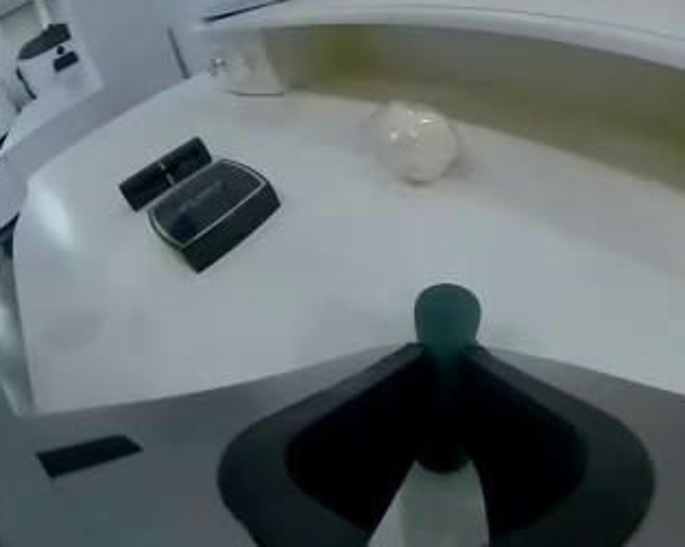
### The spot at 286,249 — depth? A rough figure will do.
~0.18 m

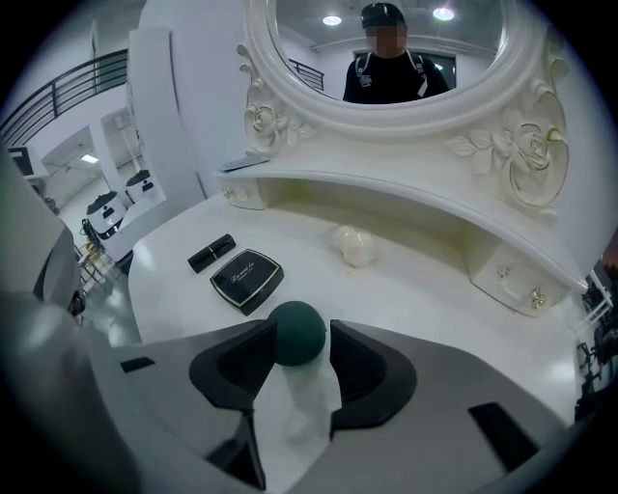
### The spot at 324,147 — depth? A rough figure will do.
~0.25 m

